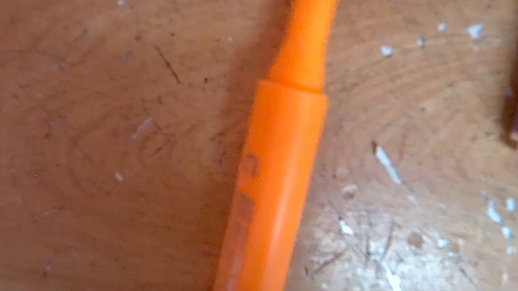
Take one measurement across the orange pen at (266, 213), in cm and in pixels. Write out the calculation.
True size: about 1.5 cm
Edges: (231, 205), (299, 221)
Apparent size = sqrt((299 - 231)^2 + (221 - 205)^2) = 70 px
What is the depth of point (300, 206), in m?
0.08
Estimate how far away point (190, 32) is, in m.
0.09
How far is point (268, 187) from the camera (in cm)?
7.8
